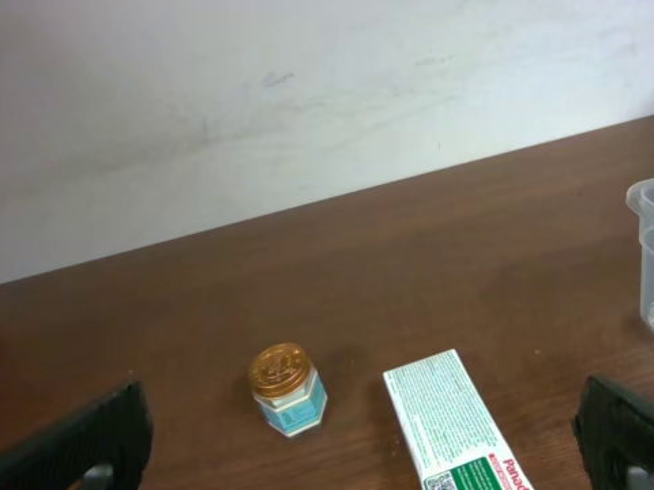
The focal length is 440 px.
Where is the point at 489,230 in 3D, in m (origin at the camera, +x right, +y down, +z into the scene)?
(0.168, -0.015, 0.443)

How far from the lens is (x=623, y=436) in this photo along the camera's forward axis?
0.241ft

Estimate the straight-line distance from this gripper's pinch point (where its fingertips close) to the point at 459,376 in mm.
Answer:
190

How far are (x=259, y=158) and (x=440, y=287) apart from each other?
0.322 m

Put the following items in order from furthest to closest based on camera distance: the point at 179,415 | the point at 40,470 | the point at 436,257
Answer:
the point at 436,257, the point at 179,415, the point at 40,470

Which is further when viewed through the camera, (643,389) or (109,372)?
(109,372)

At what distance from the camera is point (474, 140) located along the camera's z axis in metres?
0.589

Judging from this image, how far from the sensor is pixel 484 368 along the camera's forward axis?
299 millimetres

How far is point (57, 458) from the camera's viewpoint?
7.2 centimetres

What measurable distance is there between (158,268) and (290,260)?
193 millimetres

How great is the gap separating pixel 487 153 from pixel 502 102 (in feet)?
0.228

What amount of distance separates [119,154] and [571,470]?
59.2 cm

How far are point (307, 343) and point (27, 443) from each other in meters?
0.314

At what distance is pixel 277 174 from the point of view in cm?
61.0

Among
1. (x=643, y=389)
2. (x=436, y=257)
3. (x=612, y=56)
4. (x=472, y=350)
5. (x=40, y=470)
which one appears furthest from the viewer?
(x=612, y=56)

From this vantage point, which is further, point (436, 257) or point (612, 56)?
point (612, 56)

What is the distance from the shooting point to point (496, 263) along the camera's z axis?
39.6 centimetres

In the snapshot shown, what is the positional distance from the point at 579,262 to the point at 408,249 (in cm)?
16.4

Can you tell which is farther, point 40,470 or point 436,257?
point 436,257

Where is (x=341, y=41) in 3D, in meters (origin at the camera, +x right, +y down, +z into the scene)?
(0.018, -0.242, 0.525)

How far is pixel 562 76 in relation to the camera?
546mm

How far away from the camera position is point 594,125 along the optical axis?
580 millimetres

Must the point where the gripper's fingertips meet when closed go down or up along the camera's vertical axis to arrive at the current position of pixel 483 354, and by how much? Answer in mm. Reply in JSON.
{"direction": "down", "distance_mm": 45}

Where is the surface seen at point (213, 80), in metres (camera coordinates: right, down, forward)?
(-0.136, -0.198, 0.548)

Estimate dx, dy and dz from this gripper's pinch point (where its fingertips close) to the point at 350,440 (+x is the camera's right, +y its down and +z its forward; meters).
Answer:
(0.008, 0.092, 0.189)

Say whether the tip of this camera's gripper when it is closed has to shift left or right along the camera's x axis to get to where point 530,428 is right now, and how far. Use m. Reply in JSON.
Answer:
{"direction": "right", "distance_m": 0.113}

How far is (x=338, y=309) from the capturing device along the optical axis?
0.406 metres
